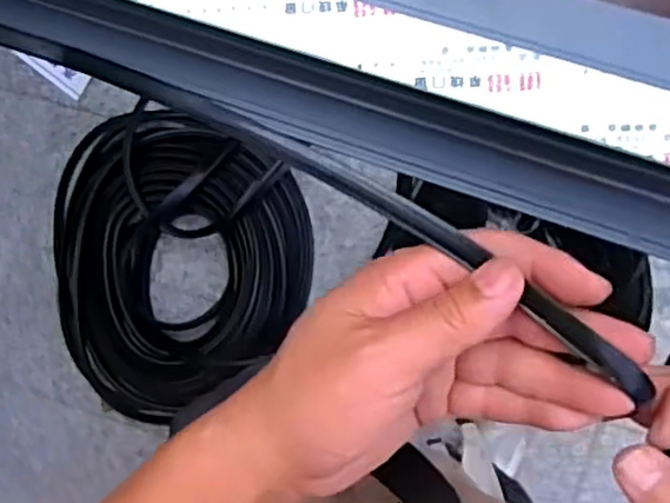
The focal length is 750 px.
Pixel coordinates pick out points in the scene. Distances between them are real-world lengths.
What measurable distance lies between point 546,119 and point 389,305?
9.3 centimetres

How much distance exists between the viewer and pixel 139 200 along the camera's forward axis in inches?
52.95

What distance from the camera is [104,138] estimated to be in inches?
54.50

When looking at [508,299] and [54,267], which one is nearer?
[508,299]

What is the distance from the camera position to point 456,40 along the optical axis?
0.303 meters

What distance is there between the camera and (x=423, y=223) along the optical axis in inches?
12.89

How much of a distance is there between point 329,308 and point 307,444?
0.057m

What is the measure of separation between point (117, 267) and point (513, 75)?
46.16 inches

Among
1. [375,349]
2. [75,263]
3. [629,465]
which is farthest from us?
[75,263]

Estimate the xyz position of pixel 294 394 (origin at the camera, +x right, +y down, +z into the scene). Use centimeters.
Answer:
(-1.7, 5.9, 30.9)

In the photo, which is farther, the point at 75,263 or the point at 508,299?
the point at 75,263

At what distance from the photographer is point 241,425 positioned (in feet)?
1.048

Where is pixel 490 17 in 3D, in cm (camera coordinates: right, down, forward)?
(5.7, -8.8, 30.0)

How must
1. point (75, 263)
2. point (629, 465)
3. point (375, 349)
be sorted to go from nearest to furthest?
point (375, 349)
point (629, 465)
point (75, 263)

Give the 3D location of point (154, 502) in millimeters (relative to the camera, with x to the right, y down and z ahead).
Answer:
(-81, 113, 326)

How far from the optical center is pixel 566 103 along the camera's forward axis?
0.302 m

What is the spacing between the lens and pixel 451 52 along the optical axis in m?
0.303

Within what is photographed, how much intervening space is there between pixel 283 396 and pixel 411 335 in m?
0.060

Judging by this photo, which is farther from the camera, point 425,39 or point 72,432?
point 72,432

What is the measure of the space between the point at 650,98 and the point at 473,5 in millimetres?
73

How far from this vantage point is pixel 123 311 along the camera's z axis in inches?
53.96

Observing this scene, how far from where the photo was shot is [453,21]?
0.988 ft

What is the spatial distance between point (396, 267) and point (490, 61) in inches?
3.46
